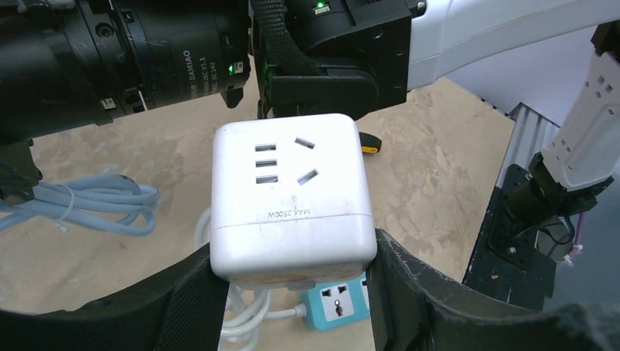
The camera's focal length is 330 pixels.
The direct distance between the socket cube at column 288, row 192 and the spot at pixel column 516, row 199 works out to 50.5cm.
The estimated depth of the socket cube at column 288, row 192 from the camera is 10.8cm.
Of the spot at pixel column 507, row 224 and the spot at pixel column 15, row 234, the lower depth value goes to the spot at pixel column 15, row 234.
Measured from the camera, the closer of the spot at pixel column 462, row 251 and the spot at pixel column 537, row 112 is the spot at pixel column 462, row 251.
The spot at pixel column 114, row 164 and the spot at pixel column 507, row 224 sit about 56.8cm from each other.
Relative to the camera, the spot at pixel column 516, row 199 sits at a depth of 49.5cm.
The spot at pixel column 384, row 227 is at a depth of 46.6cm.
